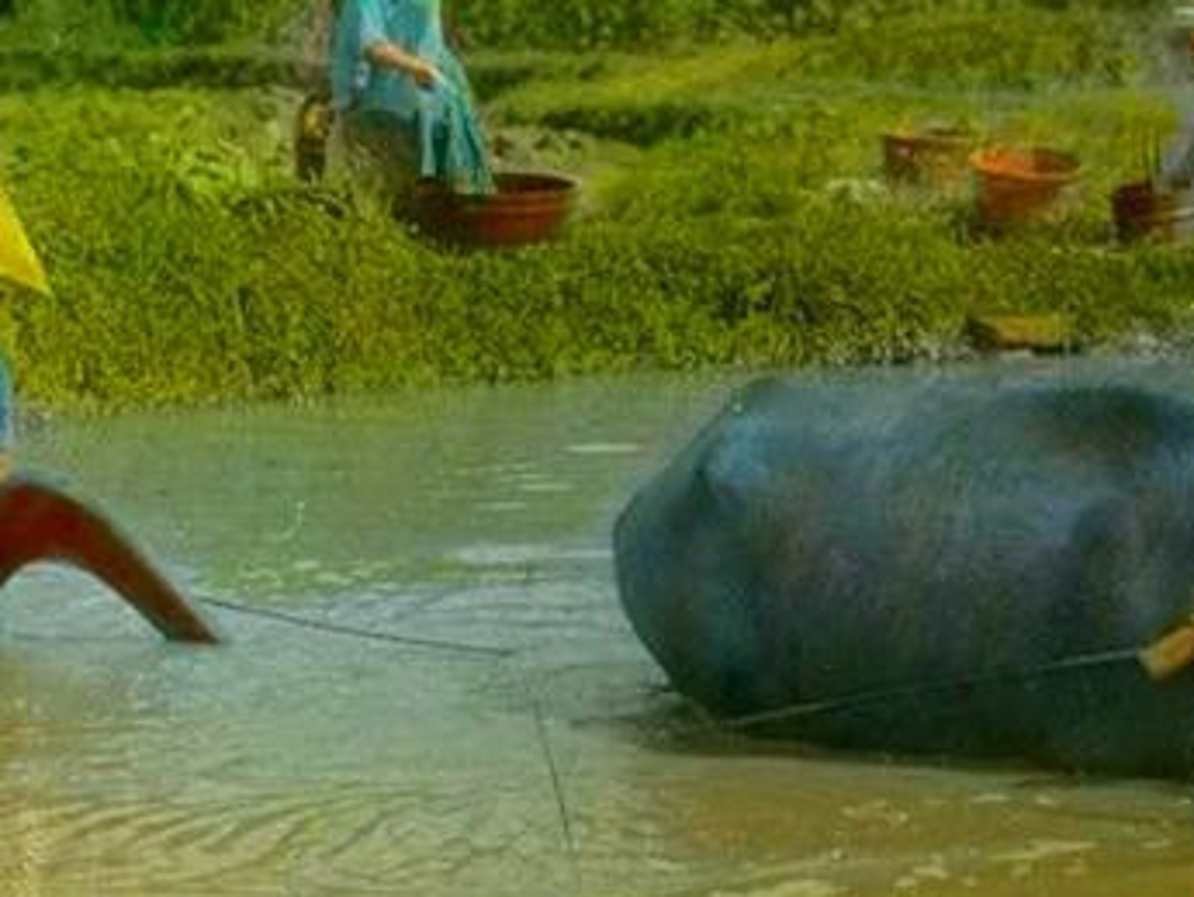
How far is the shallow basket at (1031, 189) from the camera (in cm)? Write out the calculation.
Endpoints: (971, 180), (1075, 180)
True span ≈ 26.0 cm
Span in the image = 1075 − 971 = 104 px
Focal length ≈ 3940 px
Distance = focal length × true span ÷ span in the image = 3940 × 26.0 ÷ 104 = 985.0 cm
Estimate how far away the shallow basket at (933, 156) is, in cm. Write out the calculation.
Endpoints: (879, 151), (977, 144)
True span ≈ 24.5 cm
Span in the image = √((977 − 879)² + (151 − 144)²) = 98 px
Distance = focal length × true span ÷ span in the image = 3940 × 24.5 ÷ 98 = 985.0 cm
